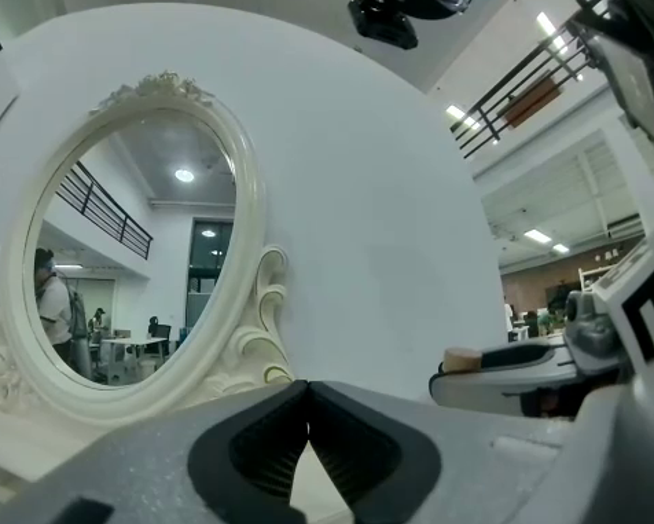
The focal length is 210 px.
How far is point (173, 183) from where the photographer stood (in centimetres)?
32.8

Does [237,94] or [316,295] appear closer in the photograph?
[316,295]

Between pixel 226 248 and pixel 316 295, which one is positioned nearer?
pixel 226 248

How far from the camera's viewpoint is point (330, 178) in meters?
0.45

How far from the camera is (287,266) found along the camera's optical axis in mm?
357

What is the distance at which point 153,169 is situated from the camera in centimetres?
32.0

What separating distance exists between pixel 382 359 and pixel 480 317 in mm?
369

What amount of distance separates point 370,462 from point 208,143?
1.662 feet

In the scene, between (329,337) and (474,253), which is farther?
(474,253)

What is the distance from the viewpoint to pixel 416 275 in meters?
0.46

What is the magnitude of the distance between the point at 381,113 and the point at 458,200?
1.243ft

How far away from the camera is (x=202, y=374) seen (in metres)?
0.22

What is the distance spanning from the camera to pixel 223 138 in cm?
34.0

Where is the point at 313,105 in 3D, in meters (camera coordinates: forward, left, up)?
(0.507, 0.028, 0.434)

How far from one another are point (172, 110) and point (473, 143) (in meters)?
4.11

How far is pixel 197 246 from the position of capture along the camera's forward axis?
308 millimetres

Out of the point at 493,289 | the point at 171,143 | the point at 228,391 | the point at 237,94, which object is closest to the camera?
the point at 228,391

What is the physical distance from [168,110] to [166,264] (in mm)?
366

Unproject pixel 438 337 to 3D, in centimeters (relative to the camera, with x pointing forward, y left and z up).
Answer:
(44.1, -26.5, -17.2)

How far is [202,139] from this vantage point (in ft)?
1.17

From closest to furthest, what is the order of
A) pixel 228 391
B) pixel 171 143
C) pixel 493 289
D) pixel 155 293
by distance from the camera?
pixel 228 391, pixel 155 293, pixel 171 143, pixel 493 289

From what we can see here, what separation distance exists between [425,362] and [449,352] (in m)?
0.33

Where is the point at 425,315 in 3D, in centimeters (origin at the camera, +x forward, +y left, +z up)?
(44.1, -22.4, -11.8)
